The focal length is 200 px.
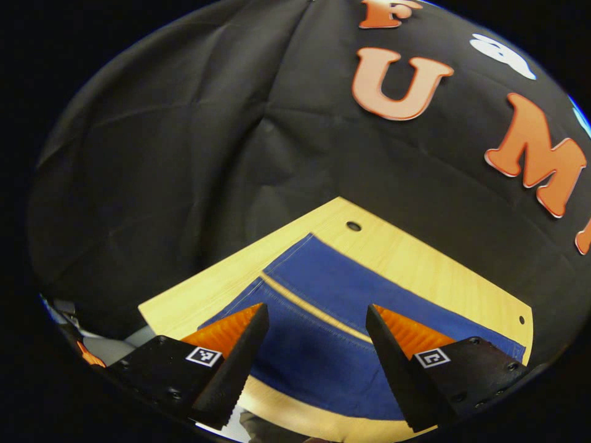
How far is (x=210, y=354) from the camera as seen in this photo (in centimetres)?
6.5

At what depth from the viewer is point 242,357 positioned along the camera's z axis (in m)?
0.08

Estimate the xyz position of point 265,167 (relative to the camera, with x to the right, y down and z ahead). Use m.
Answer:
(-0.134, -0.269, 0.826)

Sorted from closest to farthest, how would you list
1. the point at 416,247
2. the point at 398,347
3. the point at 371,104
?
1. the point at 398,347
2. the point at 371,104
3. the point at 416,247

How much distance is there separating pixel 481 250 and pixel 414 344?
0.69 m

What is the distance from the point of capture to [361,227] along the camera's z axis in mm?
636

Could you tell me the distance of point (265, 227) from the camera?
100.9 cm

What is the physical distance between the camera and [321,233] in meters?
0.57

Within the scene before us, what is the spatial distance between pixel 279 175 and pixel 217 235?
451 mm

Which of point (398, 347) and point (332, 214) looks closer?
point (398, 347)

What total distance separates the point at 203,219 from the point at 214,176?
0.726 feet

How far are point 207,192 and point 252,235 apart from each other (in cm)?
38.6

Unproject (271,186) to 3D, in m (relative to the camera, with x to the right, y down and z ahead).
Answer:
(-0.113, -0.180, 0.883)

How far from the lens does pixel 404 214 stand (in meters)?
0.61

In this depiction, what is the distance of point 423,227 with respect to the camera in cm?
58.2

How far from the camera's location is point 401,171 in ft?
1.75

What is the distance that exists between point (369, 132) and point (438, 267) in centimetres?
55.0

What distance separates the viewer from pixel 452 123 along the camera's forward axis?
0.34 metres

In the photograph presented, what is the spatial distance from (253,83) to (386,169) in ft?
2.04

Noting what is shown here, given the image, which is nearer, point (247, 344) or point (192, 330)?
point (247, 344)

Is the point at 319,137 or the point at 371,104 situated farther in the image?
the point at 319,137

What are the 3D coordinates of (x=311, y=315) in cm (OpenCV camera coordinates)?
(2.5, 20.3, 33.4)

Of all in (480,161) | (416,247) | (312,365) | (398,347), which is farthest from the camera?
(416,247)
